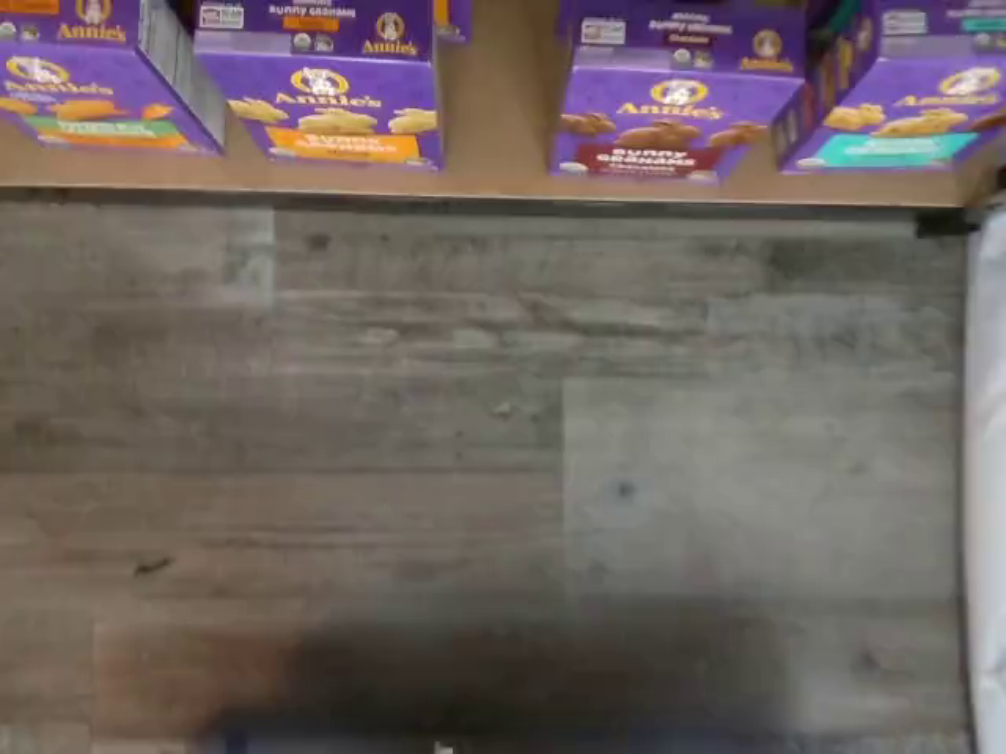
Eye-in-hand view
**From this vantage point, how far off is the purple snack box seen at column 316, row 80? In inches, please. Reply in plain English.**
Relative to the camera, the purple snack box seen at column 316, row 80 sits at a depth of 23 inches.

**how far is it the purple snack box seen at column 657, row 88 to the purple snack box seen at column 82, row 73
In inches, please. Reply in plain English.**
The purple snack box seen at column 657, row 88 and the purple snack box seen at column 82, row 73 sit about 14 inches from each other.

